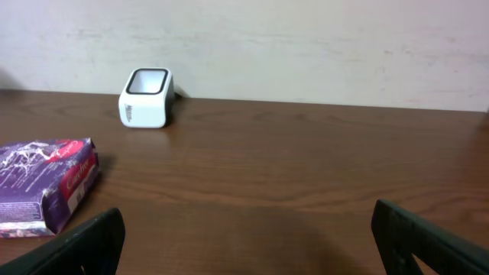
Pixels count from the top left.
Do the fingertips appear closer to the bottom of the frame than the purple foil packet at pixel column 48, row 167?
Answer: Yes.
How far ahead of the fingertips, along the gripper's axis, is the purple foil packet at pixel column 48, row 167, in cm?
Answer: That'd be 17.4 centimeters.
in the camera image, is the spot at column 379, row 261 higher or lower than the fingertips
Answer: The spot at column 379, row 261 is lower in the camera image.
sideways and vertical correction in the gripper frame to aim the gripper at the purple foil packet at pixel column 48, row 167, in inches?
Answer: It's 9.0 inches to the left and 3.2 inches down.
